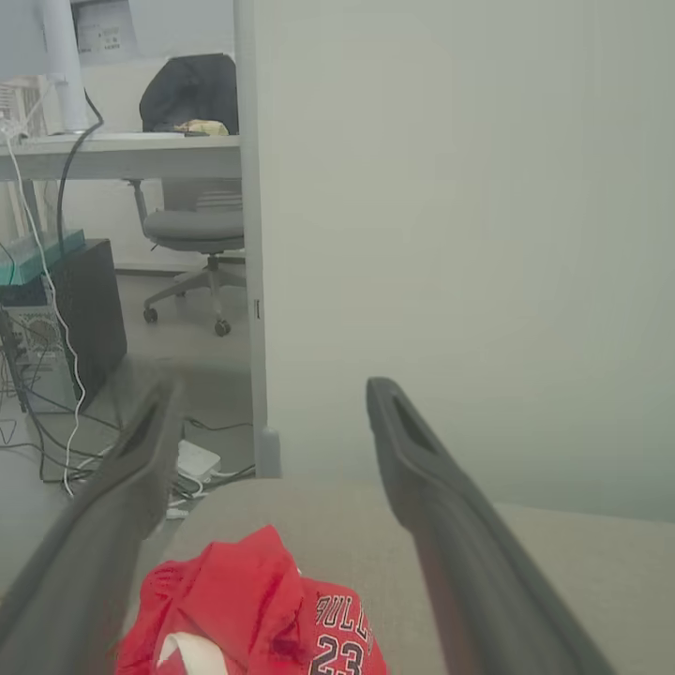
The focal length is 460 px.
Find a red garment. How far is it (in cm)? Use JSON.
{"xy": [285, 622], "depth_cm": 29.7}
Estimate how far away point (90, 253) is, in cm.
156.5
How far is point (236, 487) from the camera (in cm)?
61.7
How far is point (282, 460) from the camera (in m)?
0.950
